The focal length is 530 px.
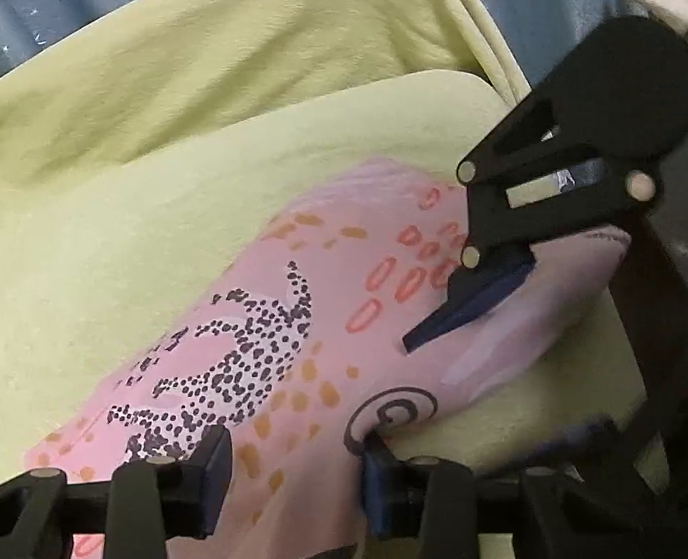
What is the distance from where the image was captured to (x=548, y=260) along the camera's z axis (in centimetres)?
19.7

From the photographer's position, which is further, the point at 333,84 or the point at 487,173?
the point at 333,84

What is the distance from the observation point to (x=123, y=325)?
34.2 cm

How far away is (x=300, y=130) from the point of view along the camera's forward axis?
436 mm

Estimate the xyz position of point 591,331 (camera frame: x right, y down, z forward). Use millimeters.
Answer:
(98, 19, 194)

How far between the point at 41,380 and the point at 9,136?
0.415 meters

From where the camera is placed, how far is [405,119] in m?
0.378

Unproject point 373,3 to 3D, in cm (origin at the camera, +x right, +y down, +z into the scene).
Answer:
(3.5, -28.5, 50.0)

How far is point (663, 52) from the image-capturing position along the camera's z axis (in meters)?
0.104

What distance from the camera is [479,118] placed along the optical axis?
344 millimetres

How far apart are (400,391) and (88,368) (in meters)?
0.235

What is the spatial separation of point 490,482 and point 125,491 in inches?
2.69

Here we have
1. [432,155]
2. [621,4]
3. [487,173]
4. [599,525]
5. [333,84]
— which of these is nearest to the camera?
[599,525]

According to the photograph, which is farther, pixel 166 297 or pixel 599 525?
pixel 166 297

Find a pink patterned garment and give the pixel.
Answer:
(302,347)

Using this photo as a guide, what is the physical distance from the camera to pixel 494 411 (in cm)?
19.0

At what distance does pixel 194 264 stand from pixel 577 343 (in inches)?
9.94

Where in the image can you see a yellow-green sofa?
[102, 254]

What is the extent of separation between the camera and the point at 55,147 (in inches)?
23.43
